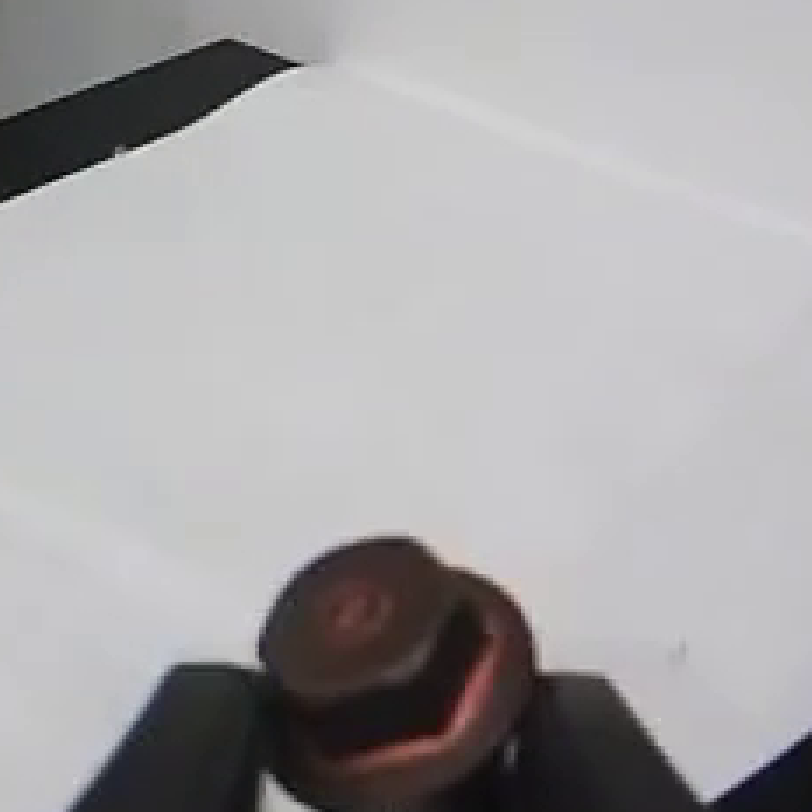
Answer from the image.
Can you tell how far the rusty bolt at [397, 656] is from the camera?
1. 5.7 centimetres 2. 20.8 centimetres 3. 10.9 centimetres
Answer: 3.
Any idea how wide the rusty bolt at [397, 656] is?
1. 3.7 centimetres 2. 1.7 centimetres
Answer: 2.
